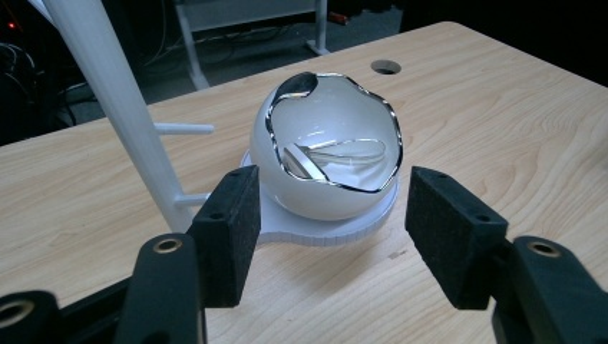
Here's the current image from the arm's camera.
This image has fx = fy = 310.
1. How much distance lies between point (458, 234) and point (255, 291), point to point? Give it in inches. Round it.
My estimate is 8 in.
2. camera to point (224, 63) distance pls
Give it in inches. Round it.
It's about 75 in away.
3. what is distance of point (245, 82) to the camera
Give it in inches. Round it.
Point (245, 82) sits about 19 in away.
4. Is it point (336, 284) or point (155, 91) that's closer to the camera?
That's point (336, 284).
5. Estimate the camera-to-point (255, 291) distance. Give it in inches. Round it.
Roughly 10 in.
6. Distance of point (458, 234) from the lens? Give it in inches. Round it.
Maybe 3 in.
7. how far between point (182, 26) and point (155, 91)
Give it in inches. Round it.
Estimated: 15 in.
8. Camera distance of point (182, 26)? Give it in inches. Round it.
About 61 in.
